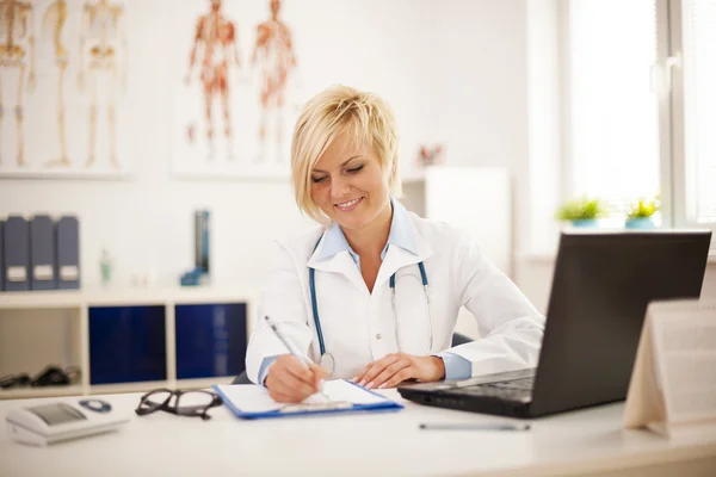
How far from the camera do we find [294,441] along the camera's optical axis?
0.97m

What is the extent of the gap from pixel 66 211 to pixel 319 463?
308 cm

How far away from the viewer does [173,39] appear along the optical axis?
3721 mm

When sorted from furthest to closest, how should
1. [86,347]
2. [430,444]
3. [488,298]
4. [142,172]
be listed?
[142,172] → [86,347] → [488,298] → [430,444]

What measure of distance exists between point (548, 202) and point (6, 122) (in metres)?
2.86

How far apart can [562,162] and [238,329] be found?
1.95 m

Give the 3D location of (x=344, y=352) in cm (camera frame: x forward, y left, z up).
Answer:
(172, 3, -29)

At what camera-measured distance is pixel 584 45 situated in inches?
142

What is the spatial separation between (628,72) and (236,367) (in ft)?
7.90

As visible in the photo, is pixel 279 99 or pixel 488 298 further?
pixel 279 99

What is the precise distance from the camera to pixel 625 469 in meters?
0.90

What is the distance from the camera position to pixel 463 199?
11.6 ft

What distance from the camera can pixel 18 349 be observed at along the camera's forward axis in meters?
3.47

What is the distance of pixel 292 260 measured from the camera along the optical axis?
1775 millimetres

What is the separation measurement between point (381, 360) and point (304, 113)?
669 mm

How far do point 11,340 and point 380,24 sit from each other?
273cm

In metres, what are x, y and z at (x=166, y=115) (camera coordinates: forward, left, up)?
(3.71, 1.04, 0.67)

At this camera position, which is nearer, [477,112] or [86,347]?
[86,347]

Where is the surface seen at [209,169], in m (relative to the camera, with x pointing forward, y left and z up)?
(3.76, 0.82, 0.38)

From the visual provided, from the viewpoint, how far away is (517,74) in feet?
12.2

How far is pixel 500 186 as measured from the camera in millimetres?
3629

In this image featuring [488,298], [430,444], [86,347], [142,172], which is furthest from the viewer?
[142,172]
